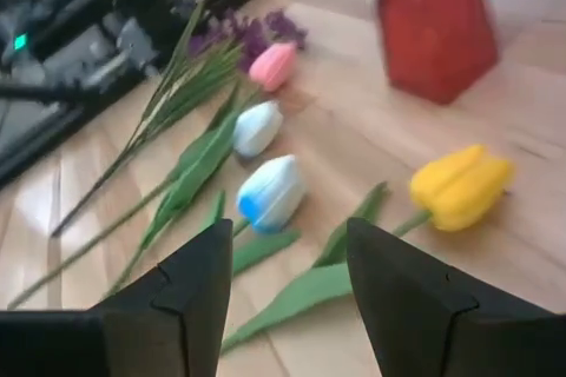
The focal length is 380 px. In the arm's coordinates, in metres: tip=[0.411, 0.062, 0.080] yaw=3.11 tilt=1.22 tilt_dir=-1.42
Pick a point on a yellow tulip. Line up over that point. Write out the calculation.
Yellow tulip: at (458, 184)
Going straight down, the gripper lands at: (376, 349)
Offset right in the image ≈ 0.057 m
Offset up in the image ≈ 0.052 m
Image right, in the arm's axes = (cos(yaw), sin(yaw)) = (cos(3.11), sin(3.11)) = (-1.000, 0.032)
Image up, in the arm's axes = (-sin(yaw), cos(yaw)) = (-0.032, -1.000)
Move = offset right * image right + offset up * image up = 0.057 * (-1.000, 0.032) + 0.052 * (-0.032, -1.000) = (-0.059, -0.050) m
Target = tip + move = (0.411, 0.062) + (-0.059, -0.050) = (0.352, 0.012) m
Distance to move = sqrt((-0.059)^2 + (-0.050)^2) = 0.077 m
Lined up already (within 0.02 m)? 0.077 >= 0.02, so no
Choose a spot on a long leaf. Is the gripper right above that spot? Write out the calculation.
Long leaf: at (321, 284)
Going straight down, the gripper lands at: (376, 349)
Offset right in the image ≈ -0.017 m
Offset up in the image ≈ 0.029 m
Image right, in the arm's axes = (cos(yaw), sin(yaw)) = (cos(3.11), sin(3.11)) = (-1.000, 0.032)
Image up, in the arm's axes = (-sin(yaw), cos(yaw)) = (-0.032, -1.000)
Move = offset right * image right + offset up * image up = -0.017 * (-1.000, 0.032) + 0.029 * (-0.032, -1.000) = (0.016, -0.030) m
Target = tip + move = (0.411, 0.062) + (0.016, -0.030) = (0.427, 0.032) m
Distance to move = sqrt(0.016^2 + (-0.030)^2) = 0.034 m
Lined up (within 0.02 m)? 0.034 >= 0.02, so no
